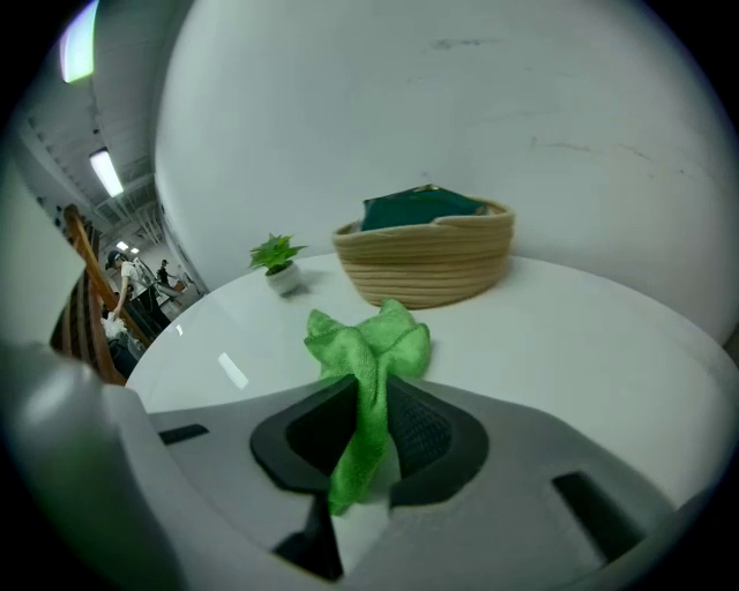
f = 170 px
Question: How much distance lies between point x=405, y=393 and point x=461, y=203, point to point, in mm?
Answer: About 206 mm.

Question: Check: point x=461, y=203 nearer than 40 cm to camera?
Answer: Yes.

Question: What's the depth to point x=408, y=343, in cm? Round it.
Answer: About 13 cm.

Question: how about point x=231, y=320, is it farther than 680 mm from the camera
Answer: No.

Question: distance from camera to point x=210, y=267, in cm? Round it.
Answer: About 113 cm.

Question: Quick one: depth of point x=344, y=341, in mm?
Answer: About 125 mm.

